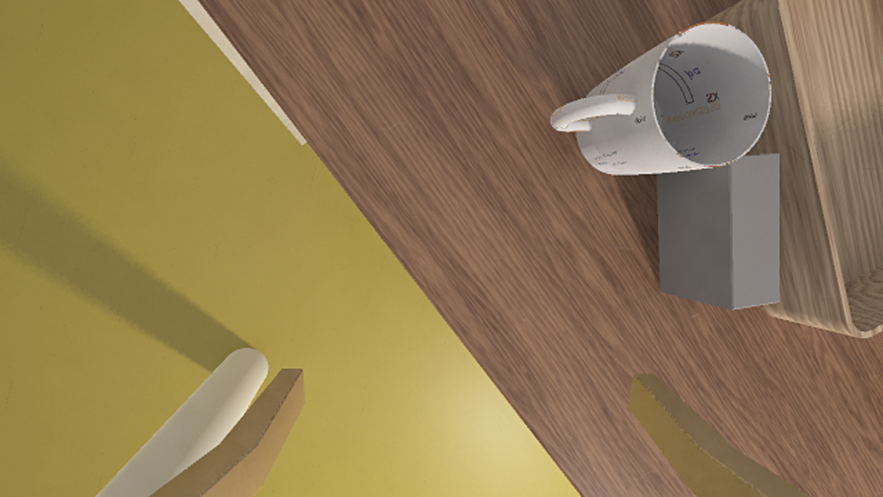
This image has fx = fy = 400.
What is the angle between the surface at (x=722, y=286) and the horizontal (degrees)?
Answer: 90 deg
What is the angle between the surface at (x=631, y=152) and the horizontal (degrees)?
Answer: 88 deg
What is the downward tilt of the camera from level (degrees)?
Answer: 78 deg
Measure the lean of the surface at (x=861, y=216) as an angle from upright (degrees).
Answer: 90 deg
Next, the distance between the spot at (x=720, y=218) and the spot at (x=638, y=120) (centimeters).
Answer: 8.6 cm
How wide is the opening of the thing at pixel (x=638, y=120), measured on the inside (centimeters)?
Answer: 6.9 cm
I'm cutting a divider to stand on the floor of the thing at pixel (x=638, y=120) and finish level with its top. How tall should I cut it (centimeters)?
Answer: 7.1 cm
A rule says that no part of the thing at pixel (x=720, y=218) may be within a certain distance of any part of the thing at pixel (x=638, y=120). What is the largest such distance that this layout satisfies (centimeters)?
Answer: 0.6 cm
